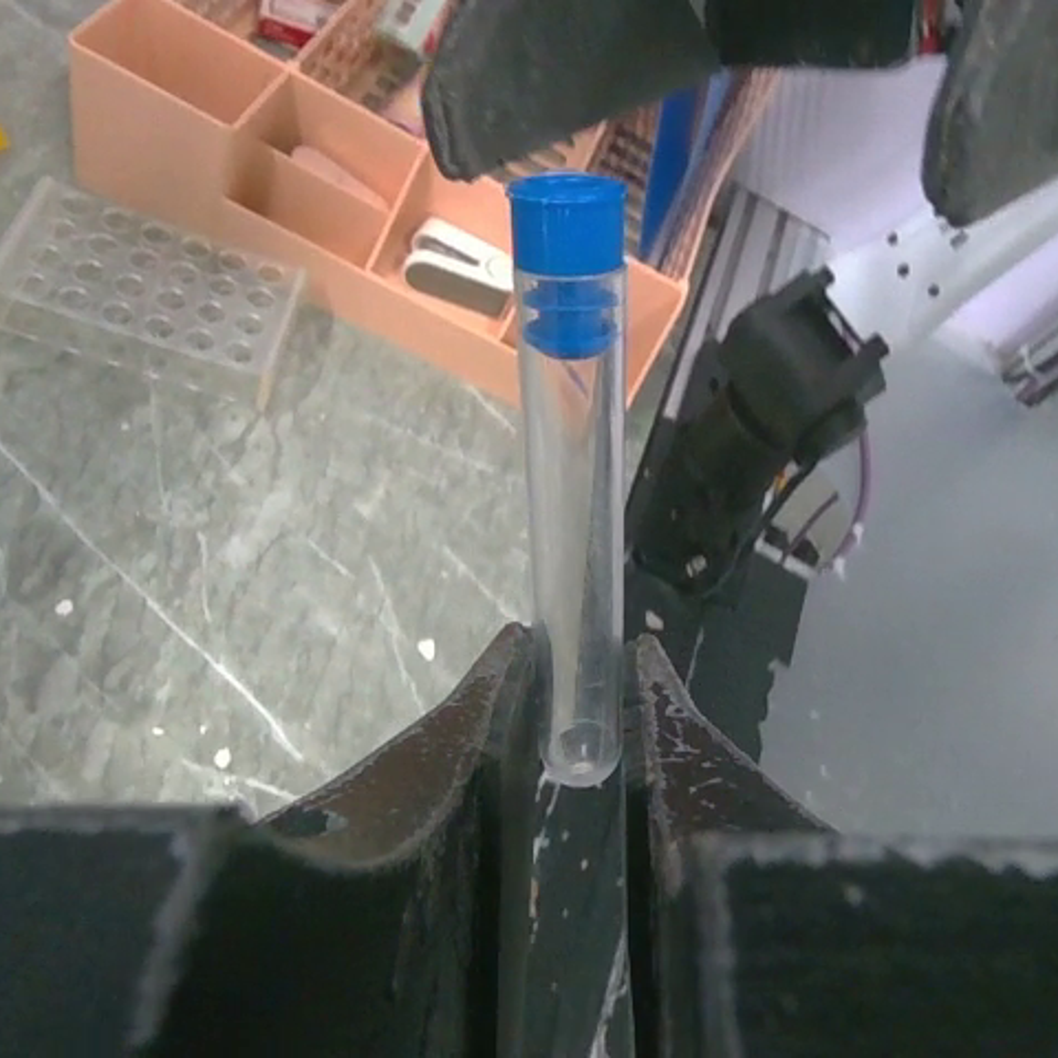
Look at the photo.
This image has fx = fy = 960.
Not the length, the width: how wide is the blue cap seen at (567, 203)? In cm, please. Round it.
1 centimeter.
